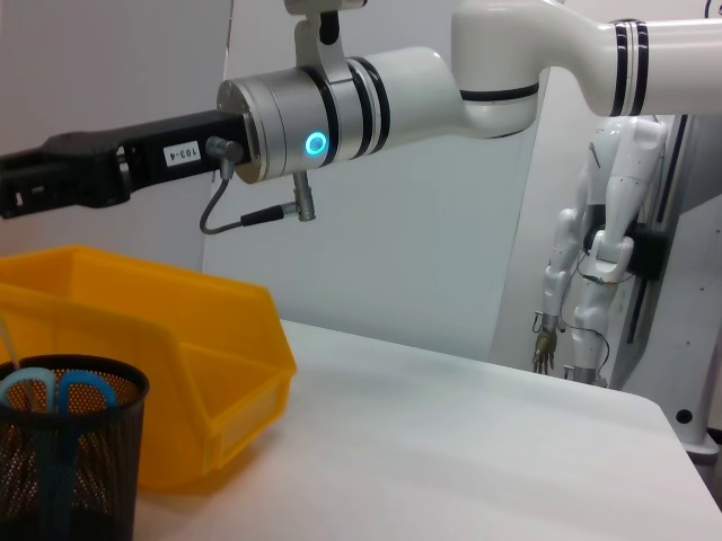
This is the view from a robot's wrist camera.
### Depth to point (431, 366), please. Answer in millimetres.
803

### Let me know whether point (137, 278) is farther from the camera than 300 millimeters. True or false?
true

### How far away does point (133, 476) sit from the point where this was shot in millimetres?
369

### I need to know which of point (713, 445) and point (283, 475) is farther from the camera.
point (713, 445)

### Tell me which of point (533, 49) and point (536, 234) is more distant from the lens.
point (536, 234)

